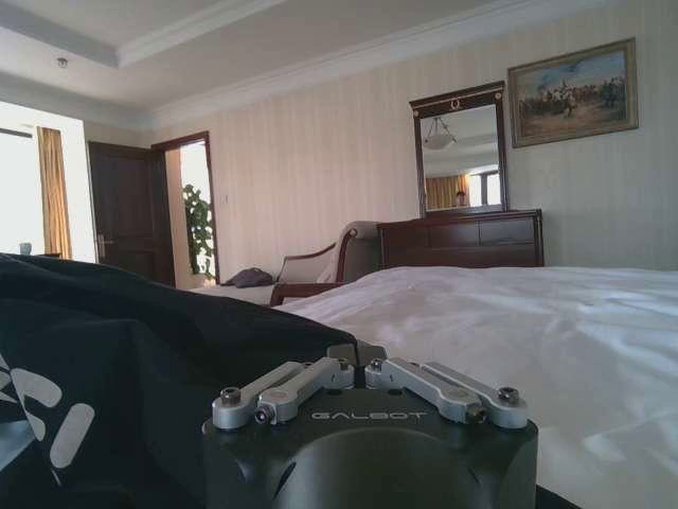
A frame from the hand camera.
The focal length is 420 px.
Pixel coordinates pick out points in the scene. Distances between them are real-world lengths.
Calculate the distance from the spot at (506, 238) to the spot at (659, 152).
Straight line: 1.17 metres.

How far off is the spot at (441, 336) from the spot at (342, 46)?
Somewhere around 3.65 metres.

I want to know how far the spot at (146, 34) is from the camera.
It's 3.40 metres away.

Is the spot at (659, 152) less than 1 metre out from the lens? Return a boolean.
false

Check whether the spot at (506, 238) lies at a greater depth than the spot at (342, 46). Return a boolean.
false

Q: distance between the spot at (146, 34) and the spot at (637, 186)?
About 3.92 metres apart.

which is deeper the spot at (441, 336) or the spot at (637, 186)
It's the spot at (637, 186).

